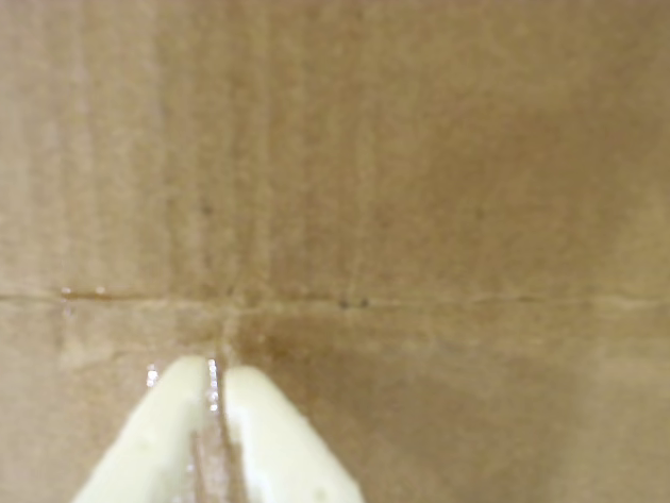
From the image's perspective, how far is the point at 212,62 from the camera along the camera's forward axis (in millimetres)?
105

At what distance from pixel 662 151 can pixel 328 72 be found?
0.040m

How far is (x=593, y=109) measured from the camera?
107 millimetres

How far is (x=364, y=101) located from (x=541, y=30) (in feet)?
0.073

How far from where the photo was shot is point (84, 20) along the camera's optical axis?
0.104 meters

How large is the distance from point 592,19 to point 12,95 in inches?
2.66

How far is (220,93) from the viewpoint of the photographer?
0.105 metres

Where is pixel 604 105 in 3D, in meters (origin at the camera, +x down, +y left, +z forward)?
(-0.017, -0.031, 0.107)

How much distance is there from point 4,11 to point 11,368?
0.042m

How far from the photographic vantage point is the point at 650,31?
10.7 cm

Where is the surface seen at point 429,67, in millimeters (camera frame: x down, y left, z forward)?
(-22, -11, 106)

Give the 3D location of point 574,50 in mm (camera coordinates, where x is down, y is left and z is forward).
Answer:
(-24, -28, 107)

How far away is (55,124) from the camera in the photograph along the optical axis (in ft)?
0.340

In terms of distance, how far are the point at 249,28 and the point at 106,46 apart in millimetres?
16

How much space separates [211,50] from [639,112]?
50 millimetres

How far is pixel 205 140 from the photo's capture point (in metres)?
0.104

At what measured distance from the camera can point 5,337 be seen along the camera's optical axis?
0.110 metres

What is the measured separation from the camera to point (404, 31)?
0.106m
